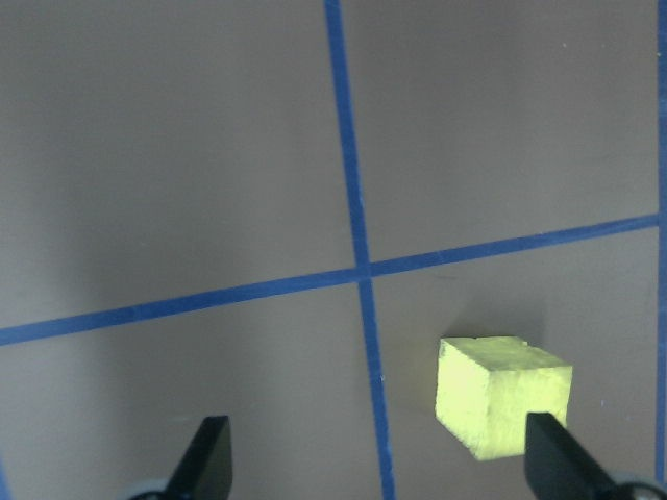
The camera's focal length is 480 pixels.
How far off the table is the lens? 30.2 cm
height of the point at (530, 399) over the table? 6.5 cm
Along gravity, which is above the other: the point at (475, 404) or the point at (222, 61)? the point at (475, 404)
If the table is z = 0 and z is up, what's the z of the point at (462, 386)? 3.7 cm
